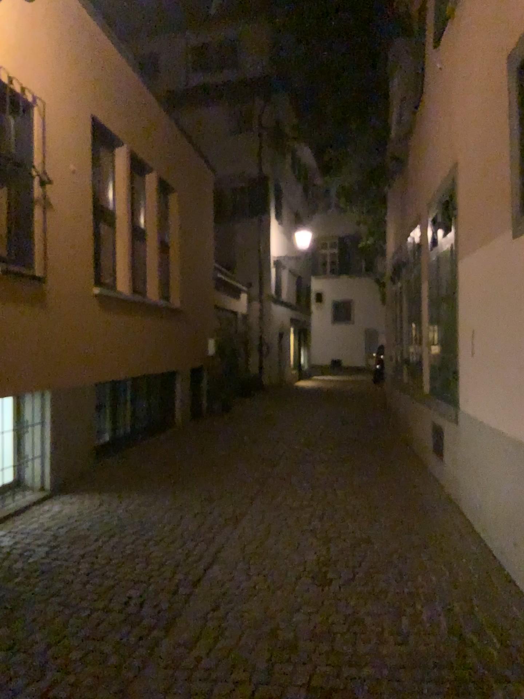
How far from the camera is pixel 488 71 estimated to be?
3.94 meters

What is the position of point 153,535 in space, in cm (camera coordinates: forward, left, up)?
(451, 83, -148)

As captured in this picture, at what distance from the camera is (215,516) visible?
4980 mm

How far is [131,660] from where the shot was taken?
283 centimetres

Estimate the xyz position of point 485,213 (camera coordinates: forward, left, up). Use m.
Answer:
(4.19, -1.60, 0.92)

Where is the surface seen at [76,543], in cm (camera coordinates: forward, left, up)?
(428, 134, -147)

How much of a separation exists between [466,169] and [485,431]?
1.94 meters

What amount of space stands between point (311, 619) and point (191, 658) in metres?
0.69

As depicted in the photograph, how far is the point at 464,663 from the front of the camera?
8.86 ft

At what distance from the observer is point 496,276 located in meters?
4.12

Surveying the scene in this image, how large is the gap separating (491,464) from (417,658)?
1.81 metres

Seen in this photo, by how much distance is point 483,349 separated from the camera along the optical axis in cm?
439

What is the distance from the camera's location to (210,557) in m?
4.09

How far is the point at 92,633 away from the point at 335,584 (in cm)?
144

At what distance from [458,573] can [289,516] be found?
1603 mm

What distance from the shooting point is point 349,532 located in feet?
14.7

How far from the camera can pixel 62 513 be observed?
193 inches
